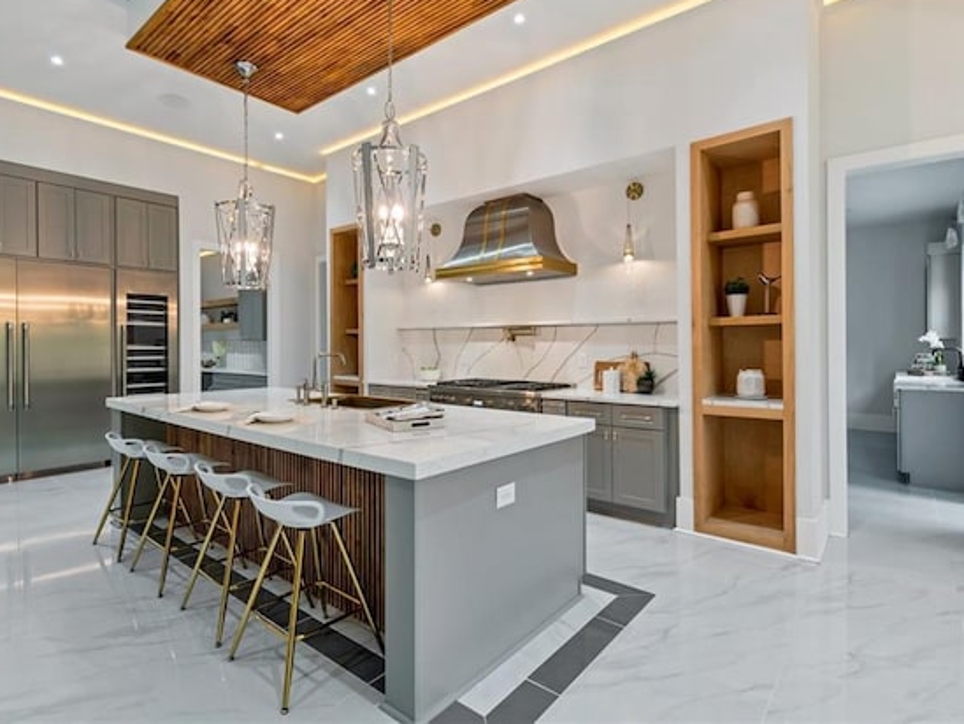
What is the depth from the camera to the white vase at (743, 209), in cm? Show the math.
Opposite edges: (745, 191), (745, 228)
True size across the view ≈ 24.5 cm
Size in pixels = 228 - 191 = 37 px
Focal length ≈ 570 px
Distance from the camera = focal length * true size / size in pixels = 570 * 24.5 / 37 = 377.4 cm
